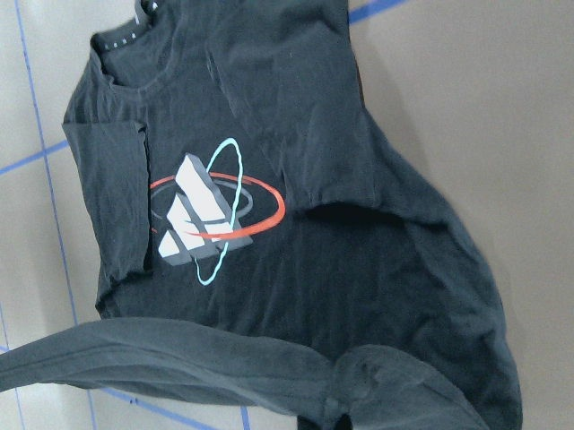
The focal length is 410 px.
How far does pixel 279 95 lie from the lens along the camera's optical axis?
36.6 centimetres

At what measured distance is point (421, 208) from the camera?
0.984ft

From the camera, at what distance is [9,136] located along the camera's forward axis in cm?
77.0

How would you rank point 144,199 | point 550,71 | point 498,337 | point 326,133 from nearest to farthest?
1. point 550,71
2. point 498,337
3. point 326,133
4. point 144,199

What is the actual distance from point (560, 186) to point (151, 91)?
0.413 m

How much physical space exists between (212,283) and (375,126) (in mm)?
246

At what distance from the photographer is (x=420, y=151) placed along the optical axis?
0.297 meters

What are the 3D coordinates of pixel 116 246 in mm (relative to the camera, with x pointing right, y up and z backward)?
(-228, -44, -550)

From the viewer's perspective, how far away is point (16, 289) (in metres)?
0.861

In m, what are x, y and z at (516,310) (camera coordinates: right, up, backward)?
(0.150, -0.064, -0.272)

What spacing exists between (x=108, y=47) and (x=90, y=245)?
0.950 feet

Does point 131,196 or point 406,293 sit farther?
point 131,196

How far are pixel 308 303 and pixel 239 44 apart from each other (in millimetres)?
246

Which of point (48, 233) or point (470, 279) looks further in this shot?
point (48, 233)

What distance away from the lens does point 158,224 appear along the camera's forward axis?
498mm

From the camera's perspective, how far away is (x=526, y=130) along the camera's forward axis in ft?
0.839

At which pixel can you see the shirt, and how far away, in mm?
(296, 269), 375 mm

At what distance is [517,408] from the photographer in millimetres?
274
